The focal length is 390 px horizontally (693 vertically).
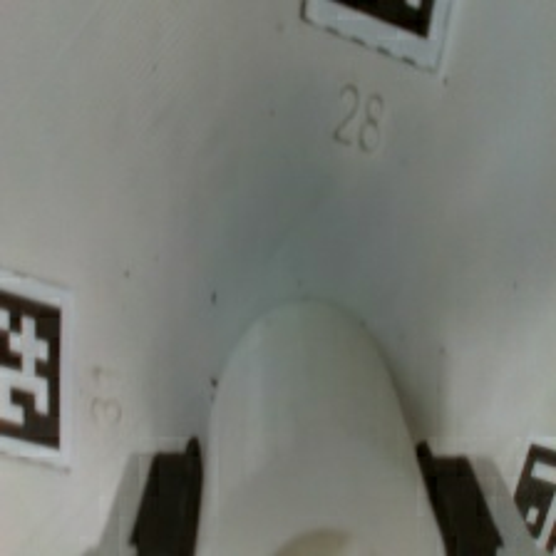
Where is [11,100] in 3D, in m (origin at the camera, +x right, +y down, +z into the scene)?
(-0.059, -0.021, 0.086)

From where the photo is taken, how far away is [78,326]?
98 millimetres

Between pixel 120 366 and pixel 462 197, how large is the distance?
3.50 inches

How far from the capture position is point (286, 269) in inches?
3.32

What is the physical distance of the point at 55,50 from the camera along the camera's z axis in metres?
0.084

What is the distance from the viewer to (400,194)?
0.094 meters

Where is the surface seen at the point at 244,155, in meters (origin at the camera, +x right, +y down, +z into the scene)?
(-0.009, -0.016, 0.091)

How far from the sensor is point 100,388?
10.3 cm

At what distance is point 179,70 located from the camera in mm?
86

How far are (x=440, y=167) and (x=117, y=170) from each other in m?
0.075

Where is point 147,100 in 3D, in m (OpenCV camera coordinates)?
(-0.030, -0.022, 0.087)

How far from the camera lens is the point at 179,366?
0.320 feet

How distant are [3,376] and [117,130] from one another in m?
0.049

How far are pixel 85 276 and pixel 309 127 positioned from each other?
0.189ft

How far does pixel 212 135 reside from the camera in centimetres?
9.0

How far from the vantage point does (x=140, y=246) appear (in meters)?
0.095

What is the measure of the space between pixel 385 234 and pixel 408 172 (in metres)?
0.012

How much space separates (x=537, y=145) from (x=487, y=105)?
0.046 ft
